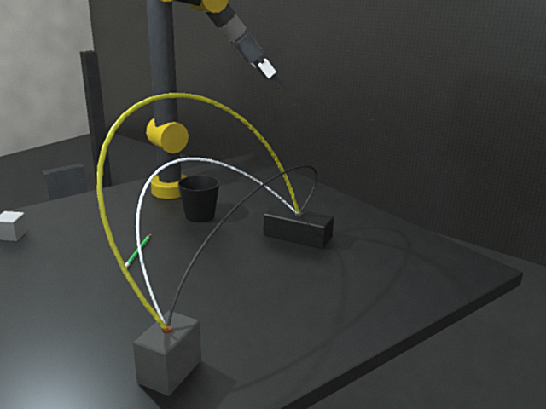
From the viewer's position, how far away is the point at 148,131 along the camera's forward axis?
1.23 metres

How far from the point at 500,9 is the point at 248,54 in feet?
5.94

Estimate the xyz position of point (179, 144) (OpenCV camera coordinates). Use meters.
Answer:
(-0.212, -0.136, 1.216)

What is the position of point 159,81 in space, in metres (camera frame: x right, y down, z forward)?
(-0.246, -0.266, 1.155)

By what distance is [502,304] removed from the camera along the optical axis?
98.97 inches

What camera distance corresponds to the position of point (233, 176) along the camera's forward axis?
1392 millimetres

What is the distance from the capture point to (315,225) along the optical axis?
1.04 metres

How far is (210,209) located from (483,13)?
6.867ft

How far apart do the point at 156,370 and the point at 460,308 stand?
49.6 cm

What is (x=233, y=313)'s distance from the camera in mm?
849

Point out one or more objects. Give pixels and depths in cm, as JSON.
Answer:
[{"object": "block", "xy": [9, 226], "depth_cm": 103.3}, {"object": "cup", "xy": [199, 199], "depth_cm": 111.0}]

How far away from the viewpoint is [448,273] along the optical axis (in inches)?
38.59

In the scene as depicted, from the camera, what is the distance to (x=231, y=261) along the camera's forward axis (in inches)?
39.32

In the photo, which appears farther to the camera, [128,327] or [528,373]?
[528,373]

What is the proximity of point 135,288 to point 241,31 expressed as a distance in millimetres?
784

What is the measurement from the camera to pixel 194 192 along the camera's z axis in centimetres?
110.1

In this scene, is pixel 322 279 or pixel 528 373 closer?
pixel 322 279

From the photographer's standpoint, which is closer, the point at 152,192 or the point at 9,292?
the point at 9,292
